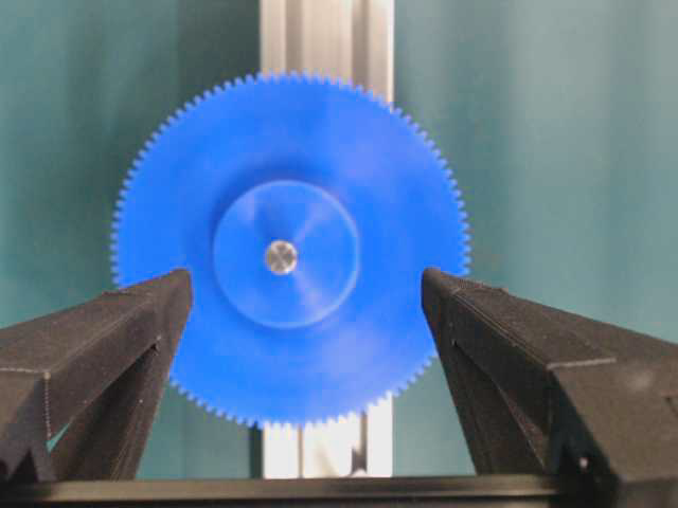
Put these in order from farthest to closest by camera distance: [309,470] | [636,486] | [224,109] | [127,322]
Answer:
[309,470] → [224,109] → [127,322] → [636,486]

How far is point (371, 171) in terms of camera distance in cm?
27.3

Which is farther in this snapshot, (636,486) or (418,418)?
(418,418)

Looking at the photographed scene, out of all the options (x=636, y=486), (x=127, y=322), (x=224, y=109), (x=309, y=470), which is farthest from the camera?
(x=309, y=470)

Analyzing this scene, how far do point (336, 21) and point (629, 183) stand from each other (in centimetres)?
15.9

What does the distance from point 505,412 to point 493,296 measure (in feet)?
0.075

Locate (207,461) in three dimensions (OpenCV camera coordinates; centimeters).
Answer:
(-5.9, 10.5, 33.3)

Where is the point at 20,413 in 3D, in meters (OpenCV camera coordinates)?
(-0.040, 0.022, 0.089)

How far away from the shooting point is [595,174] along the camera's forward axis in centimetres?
32.3

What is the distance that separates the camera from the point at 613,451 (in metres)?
0.083

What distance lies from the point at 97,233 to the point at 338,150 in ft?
0.436

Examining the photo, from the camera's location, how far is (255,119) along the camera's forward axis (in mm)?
274

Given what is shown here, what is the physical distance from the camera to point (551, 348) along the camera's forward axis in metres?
0.104

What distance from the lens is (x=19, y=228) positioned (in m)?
0.330

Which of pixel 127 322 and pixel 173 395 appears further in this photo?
pixel 173 395

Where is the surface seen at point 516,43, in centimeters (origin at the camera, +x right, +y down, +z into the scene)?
(9.1, -9.8, 32.1)

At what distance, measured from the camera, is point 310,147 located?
274mm

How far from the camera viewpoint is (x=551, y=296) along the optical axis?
0.326 meters

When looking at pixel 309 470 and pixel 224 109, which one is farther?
pixel 309 470

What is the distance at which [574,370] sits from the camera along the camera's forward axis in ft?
0.314

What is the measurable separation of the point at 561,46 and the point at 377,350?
0.172 metres

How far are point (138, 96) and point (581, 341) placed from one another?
0.270 m

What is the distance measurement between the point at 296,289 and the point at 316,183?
44 mm
